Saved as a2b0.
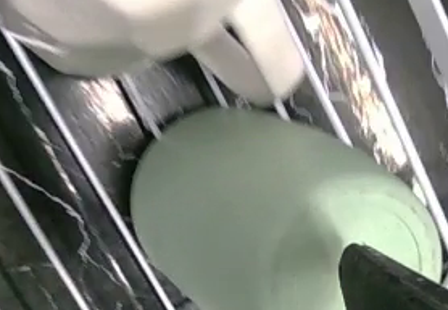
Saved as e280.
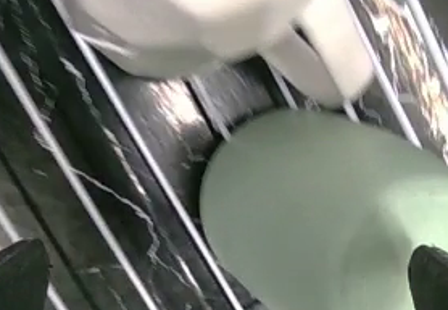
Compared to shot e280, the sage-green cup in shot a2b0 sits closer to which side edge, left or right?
left
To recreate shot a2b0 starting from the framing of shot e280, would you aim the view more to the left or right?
right
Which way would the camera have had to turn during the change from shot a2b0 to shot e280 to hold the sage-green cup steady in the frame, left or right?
right
